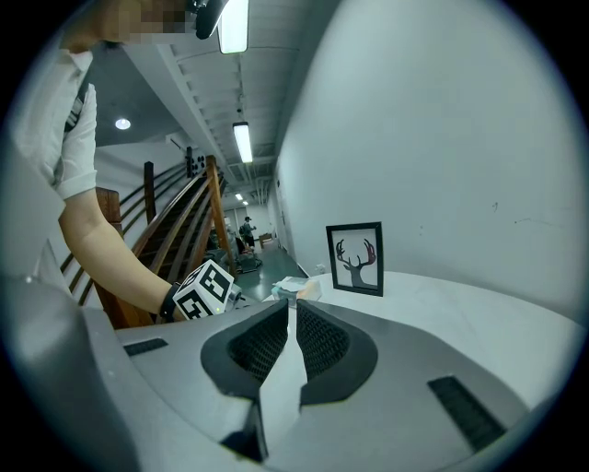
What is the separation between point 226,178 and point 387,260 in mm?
3959

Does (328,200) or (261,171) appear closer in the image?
(328,200)

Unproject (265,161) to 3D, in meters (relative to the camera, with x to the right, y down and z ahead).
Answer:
(-0.657, -1.681, 2.961)

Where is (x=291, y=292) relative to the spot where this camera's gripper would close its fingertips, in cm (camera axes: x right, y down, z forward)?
(0.0, 10.2, 25.1)

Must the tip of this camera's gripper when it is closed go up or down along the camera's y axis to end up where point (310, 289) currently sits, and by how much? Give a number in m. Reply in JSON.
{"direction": "down", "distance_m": 0.097}

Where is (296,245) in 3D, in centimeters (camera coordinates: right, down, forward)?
(5.0, 19.6, 248.6)

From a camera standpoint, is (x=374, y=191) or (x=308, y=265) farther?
(x=308, y=265)

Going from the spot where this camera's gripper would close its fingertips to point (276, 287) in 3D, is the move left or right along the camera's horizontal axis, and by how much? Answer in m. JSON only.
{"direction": "left", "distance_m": 0.045}

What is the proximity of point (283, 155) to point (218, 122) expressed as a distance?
1.159 metres

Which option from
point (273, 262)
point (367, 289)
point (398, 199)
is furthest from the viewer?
point (273, 262)

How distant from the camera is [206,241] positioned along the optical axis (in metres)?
1.818

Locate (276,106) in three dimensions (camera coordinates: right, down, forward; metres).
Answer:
(-0.251, -1.846, 1.577)

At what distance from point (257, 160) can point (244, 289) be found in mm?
2653

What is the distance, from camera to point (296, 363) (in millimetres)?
197

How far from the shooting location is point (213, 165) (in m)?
2.150

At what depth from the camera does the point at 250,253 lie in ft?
9.557

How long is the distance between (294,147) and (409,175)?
146.8cm

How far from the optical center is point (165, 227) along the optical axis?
5.240 ft

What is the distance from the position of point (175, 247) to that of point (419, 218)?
2121 mm

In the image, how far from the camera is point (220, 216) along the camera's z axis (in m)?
2.278

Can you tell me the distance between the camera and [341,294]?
38.8cm

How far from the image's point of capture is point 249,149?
2127mm

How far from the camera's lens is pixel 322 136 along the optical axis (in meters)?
0.885

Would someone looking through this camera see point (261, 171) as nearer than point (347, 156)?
No

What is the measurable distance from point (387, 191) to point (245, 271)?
2.921 m

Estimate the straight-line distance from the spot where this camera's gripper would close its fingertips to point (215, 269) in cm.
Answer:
17.1

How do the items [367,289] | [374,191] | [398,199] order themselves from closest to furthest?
[367,289], [398,199], [374,191]
